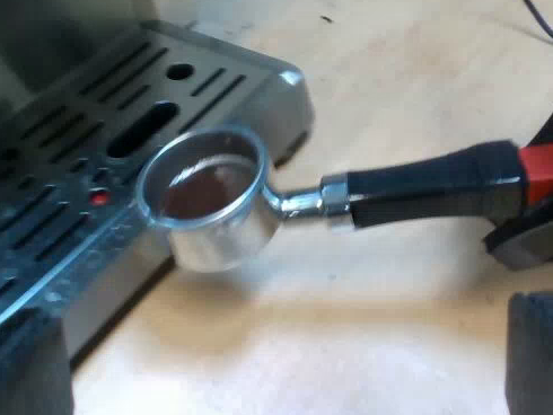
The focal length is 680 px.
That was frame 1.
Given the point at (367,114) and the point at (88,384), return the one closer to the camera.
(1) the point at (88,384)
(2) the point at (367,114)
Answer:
(1)
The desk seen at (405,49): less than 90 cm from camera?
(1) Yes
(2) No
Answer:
(1)
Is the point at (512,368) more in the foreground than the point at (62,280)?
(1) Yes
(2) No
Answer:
(1)
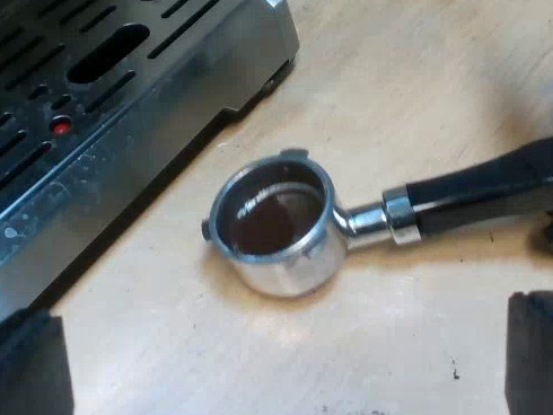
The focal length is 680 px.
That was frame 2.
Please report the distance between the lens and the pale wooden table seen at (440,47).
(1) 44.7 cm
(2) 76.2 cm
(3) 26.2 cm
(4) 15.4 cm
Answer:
(1)
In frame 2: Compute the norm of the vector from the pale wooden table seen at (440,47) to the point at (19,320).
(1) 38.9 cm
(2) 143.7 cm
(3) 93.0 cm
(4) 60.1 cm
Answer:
(1)
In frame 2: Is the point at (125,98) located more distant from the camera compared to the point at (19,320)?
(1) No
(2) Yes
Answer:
(2)
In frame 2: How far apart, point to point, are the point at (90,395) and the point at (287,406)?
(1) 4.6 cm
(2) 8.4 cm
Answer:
(2)
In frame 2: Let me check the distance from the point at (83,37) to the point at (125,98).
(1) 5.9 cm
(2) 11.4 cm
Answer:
(1)
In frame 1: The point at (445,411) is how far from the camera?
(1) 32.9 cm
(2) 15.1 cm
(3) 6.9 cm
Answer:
(1)
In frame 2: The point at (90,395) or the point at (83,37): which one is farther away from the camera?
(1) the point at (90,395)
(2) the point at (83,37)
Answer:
(2)
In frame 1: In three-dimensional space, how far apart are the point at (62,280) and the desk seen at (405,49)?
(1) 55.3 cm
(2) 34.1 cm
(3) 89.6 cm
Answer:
(2)
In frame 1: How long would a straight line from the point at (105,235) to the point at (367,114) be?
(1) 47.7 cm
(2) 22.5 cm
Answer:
(2)
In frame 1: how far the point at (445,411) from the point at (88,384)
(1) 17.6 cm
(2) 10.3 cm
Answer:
(1)
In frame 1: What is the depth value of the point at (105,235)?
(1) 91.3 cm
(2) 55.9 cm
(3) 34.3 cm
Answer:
(3)
